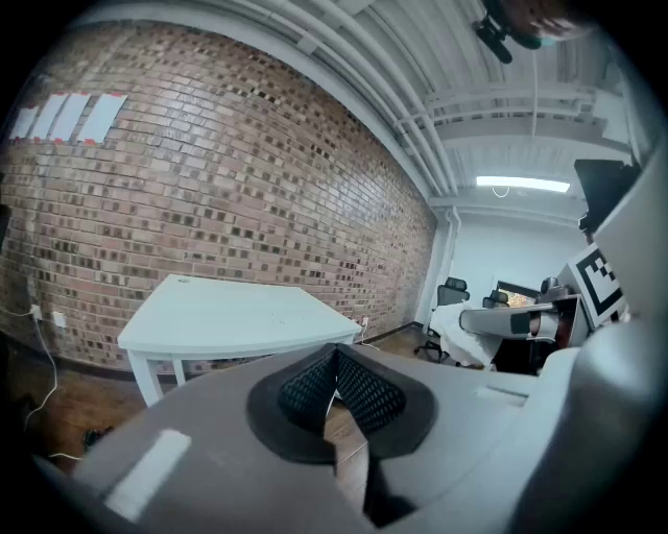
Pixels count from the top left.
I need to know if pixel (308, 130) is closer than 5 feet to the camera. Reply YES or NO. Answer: YES
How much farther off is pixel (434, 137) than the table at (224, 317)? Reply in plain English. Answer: Around 2.8 feet, I think.
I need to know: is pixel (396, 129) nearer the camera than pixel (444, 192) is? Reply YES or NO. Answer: YES
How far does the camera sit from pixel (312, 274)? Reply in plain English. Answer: Roughly 3.9 feet.
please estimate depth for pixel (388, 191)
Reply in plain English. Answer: Around 5.4 feet.
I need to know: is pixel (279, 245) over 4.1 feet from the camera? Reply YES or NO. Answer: NO
